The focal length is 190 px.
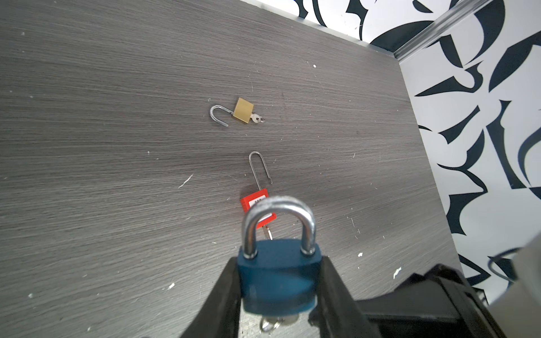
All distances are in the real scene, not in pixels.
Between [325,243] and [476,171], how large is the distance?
0.536 meters

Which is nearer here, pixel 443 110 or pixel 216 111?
pixel 216 111

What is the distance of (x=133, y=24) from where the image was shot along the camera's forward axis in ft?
0.900

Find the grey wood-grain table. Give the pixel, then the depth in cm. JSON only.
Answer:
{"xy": [87, 146], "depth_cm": 21.8}

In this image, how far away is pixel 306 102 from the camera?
400 mm

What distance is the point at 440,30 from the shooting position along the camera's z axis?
58.7cm

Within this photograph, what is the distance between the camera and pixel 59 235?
0.191 m

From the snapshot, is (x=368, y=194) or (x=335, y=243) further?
(x=368, y=194)

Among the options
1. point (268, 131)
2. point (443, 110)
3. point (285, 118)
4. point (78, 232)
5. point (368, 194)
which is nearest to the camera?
point (78, 232)

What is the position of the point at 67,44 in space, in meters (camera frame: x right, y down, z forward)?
(-0.259, -0.134, 0.232)

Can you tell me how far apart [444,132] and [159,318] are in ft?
2.647

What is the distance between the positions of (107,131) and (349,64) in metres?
0.533

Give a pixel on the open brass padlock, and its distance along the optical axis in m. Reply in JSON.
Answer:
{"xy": [243, 110], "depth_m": 0.313}

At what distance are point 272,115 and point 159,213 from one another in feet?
0.752

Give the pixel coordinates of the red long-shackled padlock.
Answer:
(256, 198)

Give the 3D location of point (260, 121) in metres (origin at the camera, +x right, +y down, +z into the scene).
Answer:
(-0.030, -0.065, 0.329)

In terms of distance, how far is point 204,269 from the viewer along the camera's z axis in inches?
9.55

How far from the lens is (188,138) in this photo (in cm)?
27.2

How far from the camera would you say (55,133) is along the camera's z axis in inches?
8.20

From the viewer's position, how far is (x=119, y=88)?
0.247 m

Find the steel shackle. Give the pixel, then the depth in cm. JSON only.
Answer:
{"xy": [309, 225], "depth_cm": 7.9}
